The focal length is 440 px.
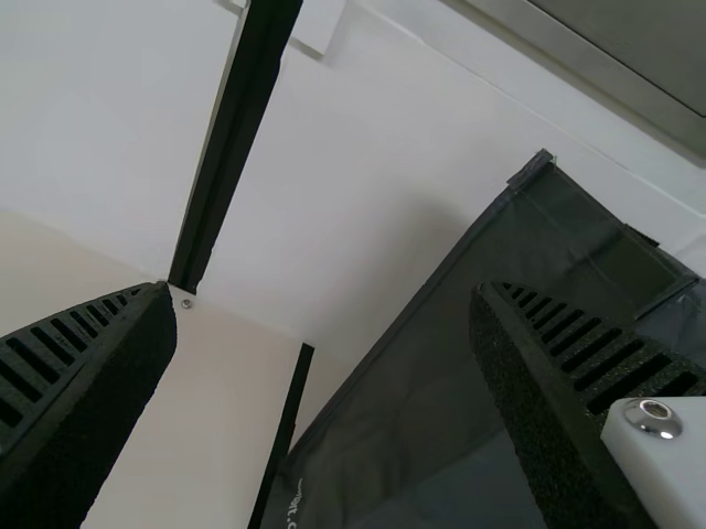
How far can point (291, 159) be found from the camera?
420 millimetres

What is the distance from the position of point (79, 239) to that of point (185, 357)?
0.20 meters

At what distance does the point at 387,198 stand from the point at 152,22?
25.5 cm

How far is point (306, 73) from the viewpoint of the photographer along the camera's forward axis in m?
0.36

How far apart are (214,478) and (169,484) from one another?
0.141 ft

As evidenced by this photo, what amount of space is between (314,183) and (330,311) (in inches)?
7.28

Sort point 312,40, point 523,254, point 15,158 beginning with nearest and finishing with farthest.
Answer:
point 523,254 < point 312,40 < point 15,158

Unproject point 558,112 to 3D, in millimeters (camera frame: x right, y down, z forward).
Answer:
(244, -180, 512)

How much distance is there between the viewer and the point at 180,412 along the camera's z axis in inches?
18.17

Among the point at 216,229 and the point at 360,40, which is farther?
the point at 216,229

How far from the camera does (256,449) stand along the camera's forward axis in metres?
0.47

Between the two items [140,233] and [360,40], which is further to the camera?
[140,233]

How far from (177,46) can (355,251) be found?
259mm

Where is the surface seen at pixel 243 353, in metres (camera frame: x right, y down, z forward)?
(-0.139, 0.112, 0.544)

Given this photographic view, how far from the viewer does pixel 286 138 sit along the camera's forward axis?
1.332 ft

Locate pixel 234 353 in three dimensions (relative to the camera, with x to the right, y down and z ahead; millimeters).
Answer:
(-148, 111, 538)

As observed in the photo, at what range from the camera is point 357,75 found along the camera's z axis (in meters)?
0.36

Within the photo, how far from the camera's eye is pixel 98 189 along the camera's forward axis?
0.48 meters

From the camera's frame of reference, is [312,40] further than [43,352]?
Yes

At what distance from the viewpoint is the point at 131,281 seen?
1.771 ft

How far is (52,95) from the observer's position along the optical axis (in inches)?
16.26

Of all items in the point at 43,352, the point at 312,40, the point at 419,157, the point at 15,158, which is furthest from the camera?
the point at 15,158

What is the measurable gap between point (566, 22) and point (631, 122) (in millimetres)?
150
